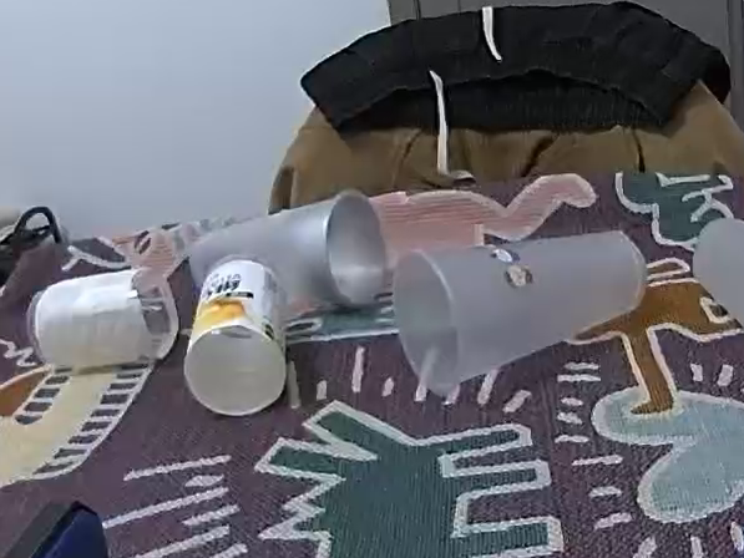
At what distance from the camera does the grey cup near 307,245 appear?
Roughly 54.4 centimeters from the viewpoint.
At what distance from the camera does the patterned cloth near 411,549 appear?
Roughly 34.2 centimeters from the viewpoint.
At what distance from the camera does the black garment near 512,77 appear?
Roughly 85.6 centimeters from the viewpoint.
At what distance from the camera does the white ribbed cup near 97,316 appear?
Roughly 51.5 centimeters from the viewpoint.
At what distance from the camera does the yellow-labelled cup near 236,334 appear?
Roughly 44.5 centimeters from the viewpoint.
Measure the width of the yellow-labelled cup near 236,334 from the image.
Something like 5.5 centimeters.
